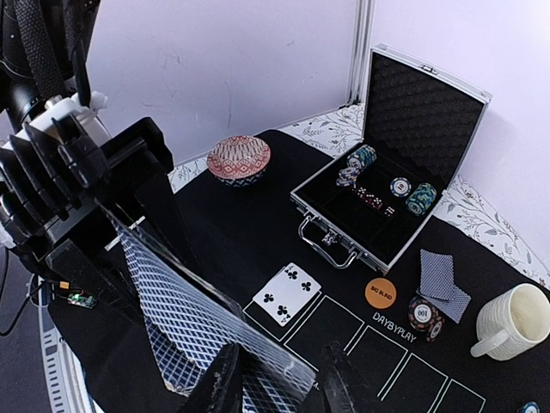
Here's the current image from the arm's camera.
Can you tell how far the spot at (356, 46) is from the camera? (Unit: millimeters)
642 millimeters
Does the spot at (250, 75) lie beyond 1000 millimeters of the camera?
No
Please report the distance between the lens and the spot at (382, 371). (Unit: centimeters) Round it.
33 centimeters
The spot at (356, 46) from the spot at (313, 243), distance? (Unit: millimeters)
516 millimeters
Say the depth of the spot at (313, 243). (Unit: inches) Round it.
18 inches
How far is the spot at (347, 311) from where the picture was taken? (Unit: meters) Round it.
0.39 meters
